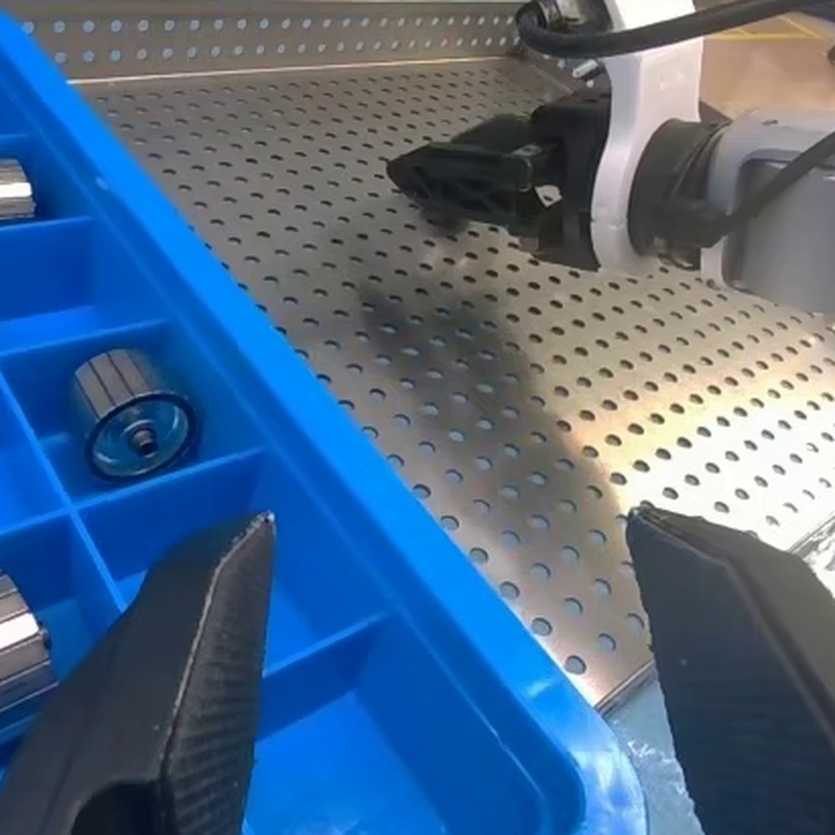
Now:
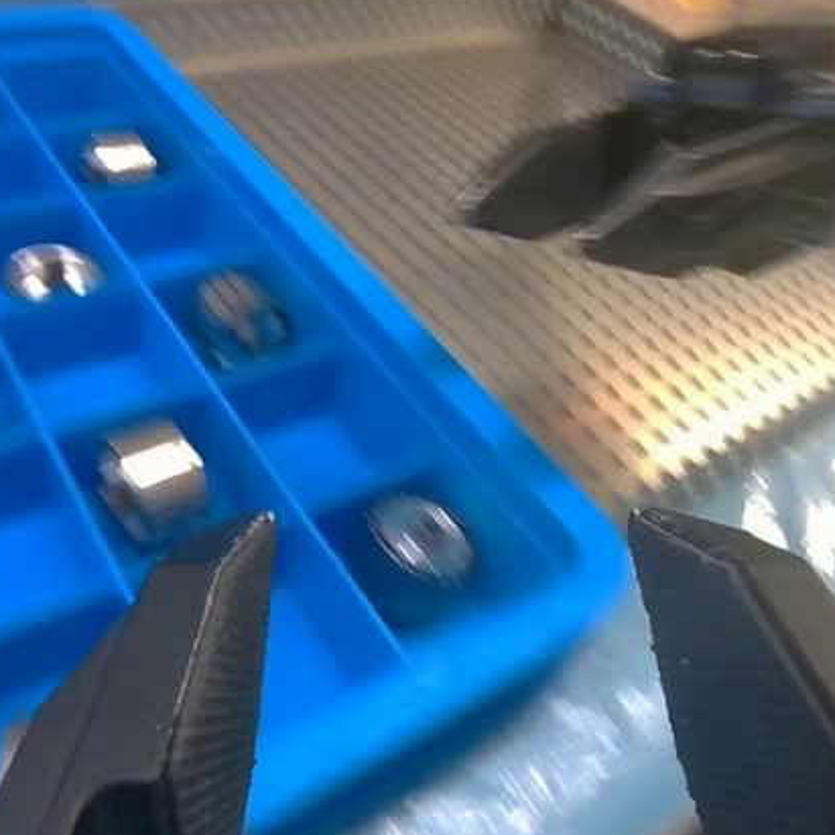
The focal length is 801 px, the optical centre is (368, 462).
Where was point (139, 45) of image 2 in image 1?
[23, 51]
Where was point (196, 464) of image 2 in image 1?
[35, 633]
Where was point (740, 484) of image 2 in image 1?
hidden
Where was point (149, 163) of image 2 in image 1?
[23, 198]
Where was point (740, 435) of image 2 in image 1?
hidden
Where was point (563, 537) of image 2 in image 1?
[549, 757]
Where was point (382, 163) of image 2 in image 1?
[324, 198]
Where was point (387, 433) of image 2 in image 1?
[311, 570]
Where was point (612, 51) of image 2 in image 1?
[579, 80]
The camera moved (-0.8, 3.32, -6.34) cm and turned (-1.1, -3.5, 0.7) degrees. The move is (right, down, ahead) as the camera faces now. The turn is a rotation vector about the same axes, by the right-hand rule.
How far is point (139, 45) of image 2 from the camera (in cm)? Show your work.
Match in image 1: (23, 51)
Lens distortion: too large to triangulate
Depth ~ 36.5 cm
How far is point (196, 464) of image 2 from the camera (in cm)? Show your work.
Match in image 1: (35, 633)
Lens distortion: small
With the camera's turn undone = (35, 633) rotated by (1.1, 3.5, -0.7) degrees = (94, 617)
Disparity in y = 617 - 464 = 153 px
Pixels from centre = 617 - 462 = 155 px
Depth = (focal length * move down - pixels from centre * move ahead) / disparity = (801 * 3.32 - 155 * (-6.34)) / 153 = (2659.32 - (-982.7)) / 153 = 3642.02 / 153 = 23.8 cm
